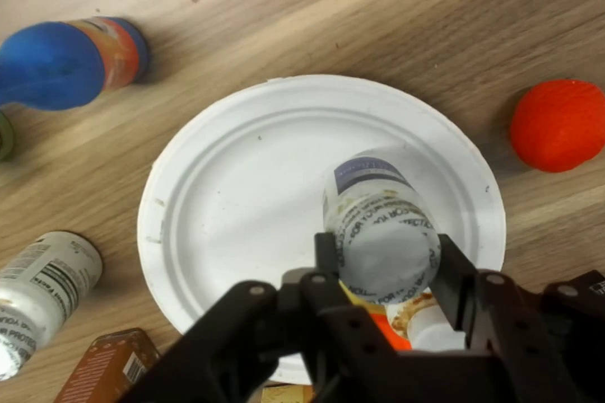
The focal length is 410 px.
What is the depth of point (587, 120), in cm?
18.7
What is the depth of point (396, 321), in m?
0.191
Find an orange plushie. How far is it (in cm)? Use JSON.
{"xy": [561, 126], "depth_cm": 18.9}
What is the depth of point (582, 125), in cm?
18.7
